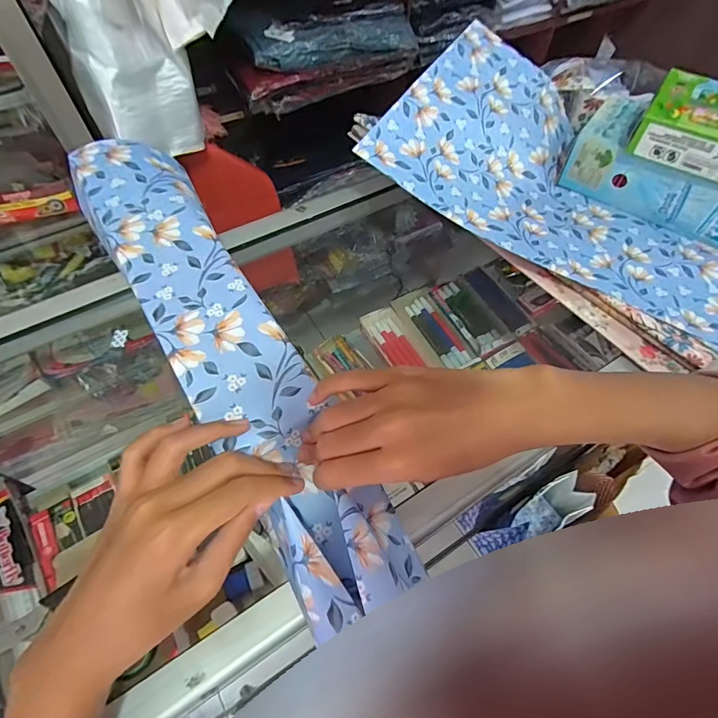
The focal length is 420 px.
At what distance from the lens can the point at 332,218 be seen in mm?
1278

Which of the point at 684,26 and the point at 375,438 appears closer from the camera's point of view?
the point at 375,438

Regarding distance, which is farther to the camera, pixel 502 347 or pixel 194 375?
pixel 502 347

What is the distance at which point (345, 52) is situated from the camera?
884 mm

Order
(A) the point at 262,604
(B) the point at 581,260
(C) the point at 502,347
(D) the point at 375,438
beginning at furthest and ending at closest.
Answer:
(C) the point at 502,347 → (B) the point at 581,260 → (A) the point at 262,604 → (D) the point at 375,438

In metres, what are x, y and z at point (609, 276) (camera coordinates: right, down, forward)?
(0.256, -0.083, 0.424)

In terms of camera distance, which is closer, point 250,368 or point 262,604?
point 250,368

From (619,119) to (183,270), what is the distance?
0.488 m

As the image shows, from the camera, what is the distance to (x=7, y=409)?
1090 mm

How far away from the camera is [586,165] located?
1.561 feet

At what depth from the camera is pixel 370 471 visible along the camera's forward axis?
8.75 inches

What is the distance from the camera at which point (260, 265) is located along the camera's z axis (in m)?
1.175

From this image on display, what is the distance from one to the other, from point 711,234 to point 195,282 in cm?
51.8

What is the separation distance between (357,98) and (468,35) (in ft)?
1.963

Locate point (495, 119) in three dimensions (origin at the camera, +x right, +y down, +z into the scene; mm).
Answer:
(160, -277, 496)

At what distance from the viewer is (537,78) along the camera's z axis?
0.512m

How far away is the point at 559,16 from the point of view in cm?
115.0

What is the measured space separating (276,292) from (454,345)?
0.689 meters

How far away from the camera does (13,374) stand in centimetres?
110.6

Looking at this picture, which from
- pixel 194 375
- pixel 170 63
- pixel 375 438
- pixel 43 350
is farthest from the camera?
pixel 43 350

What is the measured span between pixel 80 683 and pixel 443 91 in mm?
580

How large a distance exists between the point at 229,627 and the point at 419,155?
468mm

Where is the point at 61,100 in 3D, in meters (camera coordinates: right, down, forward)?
(-0.436, -0.379, 0.660)
